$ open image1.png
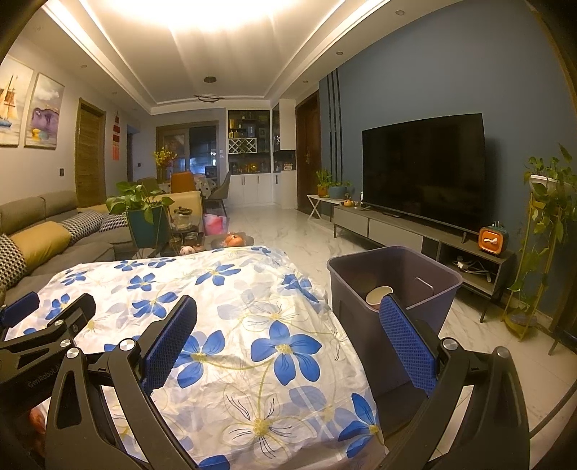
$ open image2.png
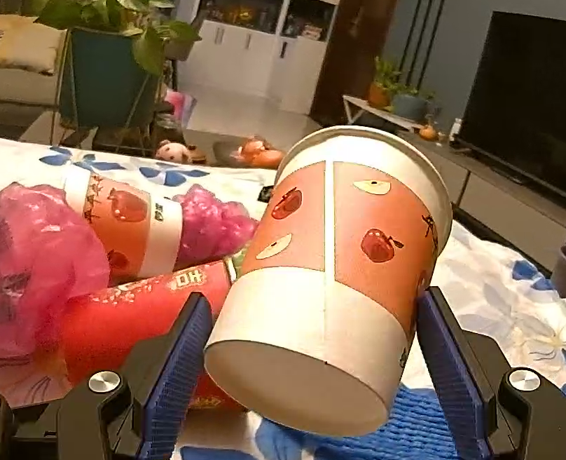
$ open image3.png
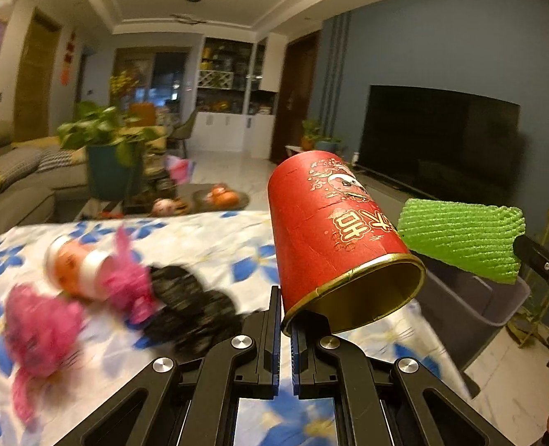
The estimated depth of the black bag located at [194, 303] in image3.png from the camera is 0.21 m.
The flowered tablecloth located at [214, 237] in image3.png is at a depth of 0.42 m.
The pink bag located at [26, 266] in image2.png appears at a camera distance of 0.16 m.
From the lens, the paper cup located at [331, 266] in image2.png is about 0.10 m away.
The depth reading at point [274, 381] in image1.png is 0.23 m.
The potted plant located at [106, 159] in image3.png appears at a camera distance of 0.51 m.
